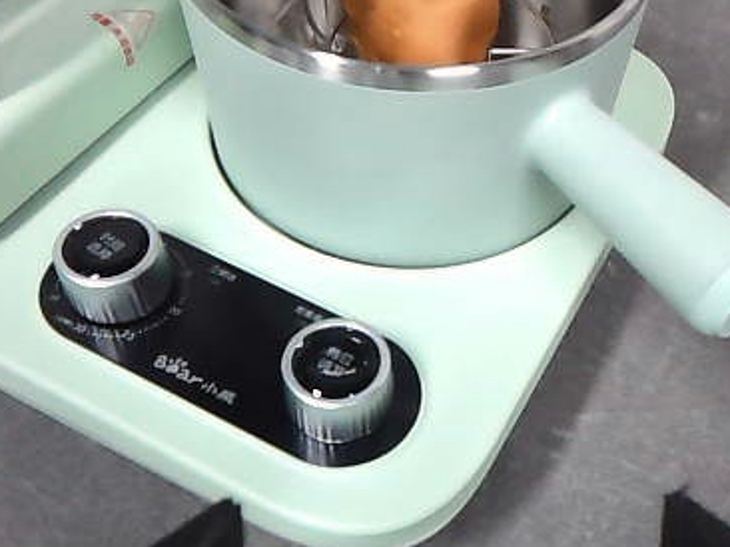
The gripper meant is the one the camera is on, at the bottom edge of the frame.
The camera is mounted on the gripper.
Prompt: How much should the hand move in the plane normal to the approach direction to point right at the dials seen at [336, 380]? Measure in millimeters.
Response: It's 35 millimeters left and 43 millimeters down in the gripper's frame.

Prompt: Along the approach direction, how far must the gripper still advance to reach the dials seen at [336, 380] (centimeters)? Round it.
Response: I'd say 14 centimeters.

